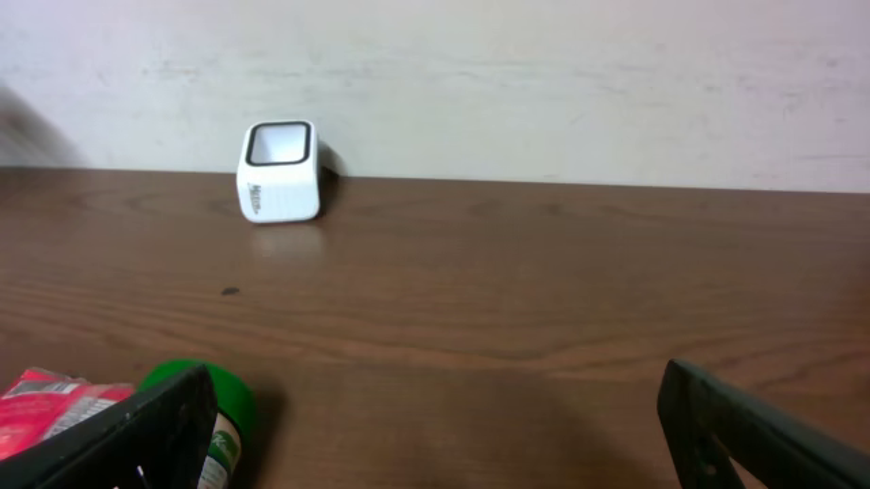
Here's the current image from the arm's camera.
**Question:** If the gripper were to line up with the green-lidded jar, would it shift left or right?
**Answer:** left

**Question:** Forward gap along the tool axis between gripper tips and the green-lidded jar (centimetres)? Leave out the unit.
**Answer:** 11

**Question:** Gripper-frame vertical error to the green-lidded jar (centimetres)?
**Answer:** down 11

